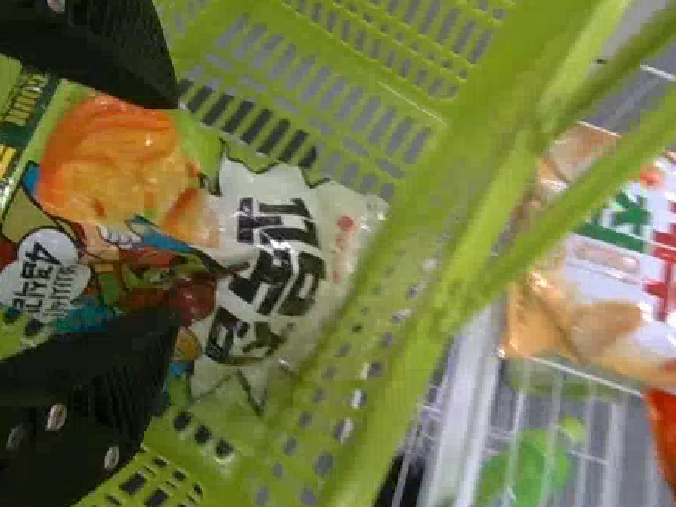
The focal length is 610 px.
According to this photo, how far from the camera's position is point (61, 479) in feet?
0.396

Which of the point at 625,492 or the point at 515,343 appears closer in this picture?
the point at 515,343

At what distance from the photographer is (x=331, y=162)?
434 millimetres

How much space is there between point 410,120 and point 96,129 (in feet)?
0.745

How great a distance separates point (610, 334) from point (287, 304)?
204 millimetres

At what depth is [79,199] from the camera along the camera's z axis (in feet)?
0.893

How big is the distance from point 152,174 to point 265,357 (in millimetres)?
115

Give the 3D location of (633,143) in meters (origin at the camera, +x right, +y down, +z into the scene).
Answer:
(0.068, -0.025, 0.133)

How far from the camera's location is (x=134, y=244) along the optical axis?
0.285 metres

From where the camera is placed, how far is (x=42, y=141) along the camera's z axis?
270mm

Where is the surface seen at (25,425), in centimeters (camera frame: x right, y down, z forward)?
(-5.2, 2.8, 10.9)

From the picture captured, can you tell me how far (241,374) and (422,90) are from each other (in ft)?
0.757

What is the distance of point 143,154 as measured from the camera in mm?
285

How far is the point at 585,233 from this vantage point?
378 mm

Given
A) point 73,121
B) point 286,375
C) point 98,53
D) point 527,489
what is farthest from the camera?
point 527,489

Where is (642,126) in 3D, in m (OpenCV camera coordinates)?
(0.069, -0.029, 0.131)

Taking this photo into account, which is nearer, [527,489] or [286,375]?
[286,375]

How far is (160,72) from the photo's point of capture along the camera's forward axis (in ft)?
0.511

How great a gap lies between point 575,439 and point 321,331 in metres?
0.423

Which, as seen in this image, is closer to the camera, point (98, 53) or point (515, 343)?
point (98, 53)

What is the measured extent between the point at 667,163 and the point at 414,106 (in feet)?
0.600

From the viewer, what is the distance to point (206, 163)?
30.8 centimetres

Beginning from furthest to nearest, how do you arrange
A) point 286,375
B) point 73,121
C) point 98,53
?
point 286,375
point 73,121
point 98,53
